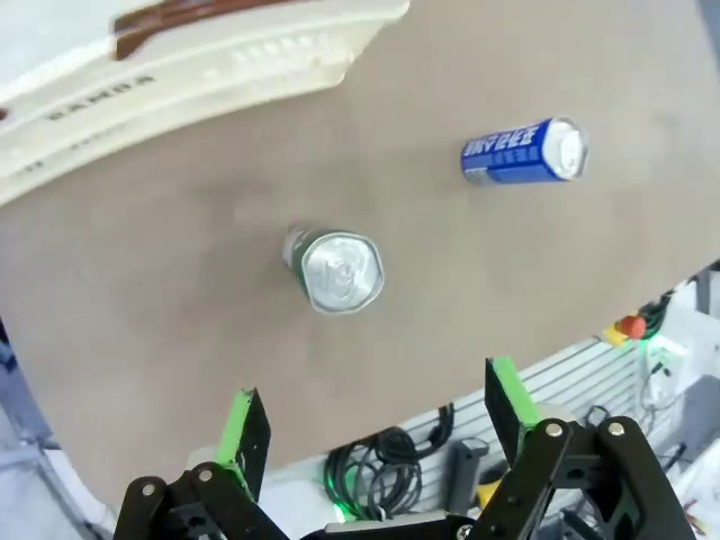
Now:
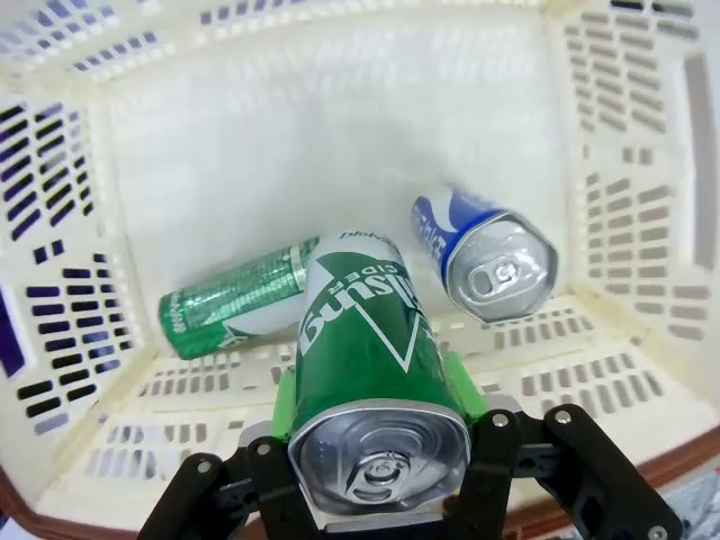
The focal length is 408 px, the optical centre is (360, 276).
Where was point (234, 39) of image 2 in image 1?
out of view
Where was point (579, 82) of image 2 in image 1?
out of view
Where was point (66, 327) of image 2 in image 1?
out of view
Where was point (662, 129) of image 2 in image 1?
out of view
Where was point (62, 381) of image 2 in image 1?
out of view
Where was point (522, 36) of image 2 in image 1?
out of view
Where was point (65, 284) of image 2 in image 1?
out of view
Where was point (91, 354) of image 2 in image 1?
out of view
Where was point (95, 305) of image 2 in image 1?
out of view
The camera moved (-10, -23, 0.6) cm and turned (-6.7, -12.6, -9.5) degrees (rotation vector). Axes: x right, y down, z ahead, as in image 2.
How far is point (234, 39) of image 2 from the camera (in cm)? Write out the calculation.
In image 1: out of view, so can't triangulate
Depth by eye ≈ 25.2 cm
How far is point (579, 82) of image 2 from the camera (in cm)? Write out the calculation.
In image 1: out of view, so can't triangulate
Depth by eye ≈ 23.7 cm
